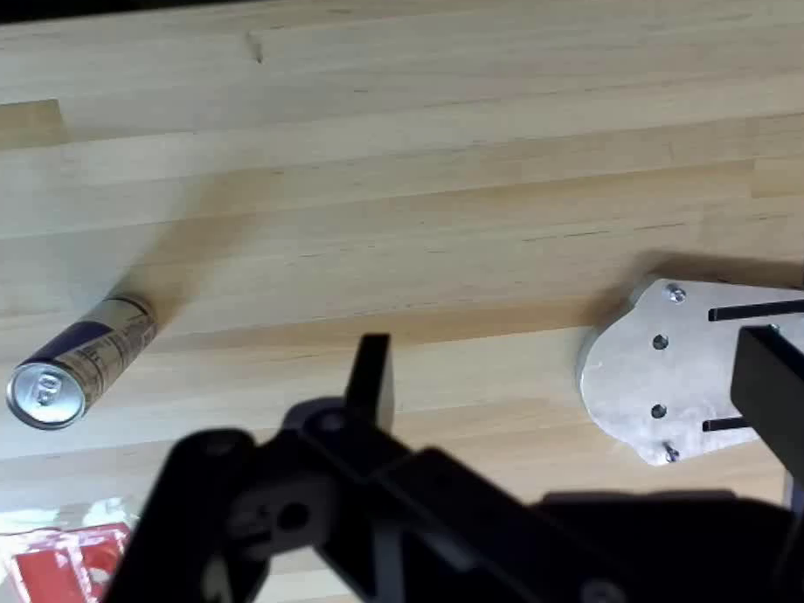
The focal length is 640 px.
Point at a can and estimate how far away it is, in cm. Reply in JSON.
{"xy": [82, 359], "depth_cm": 43.8}
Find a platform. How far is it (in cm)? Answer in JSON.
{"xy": [718, 367], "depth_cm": 57.5}
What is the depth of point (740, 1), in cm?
49.6
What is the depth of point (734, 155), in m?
0.535
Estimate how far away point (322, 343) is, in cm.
56.9
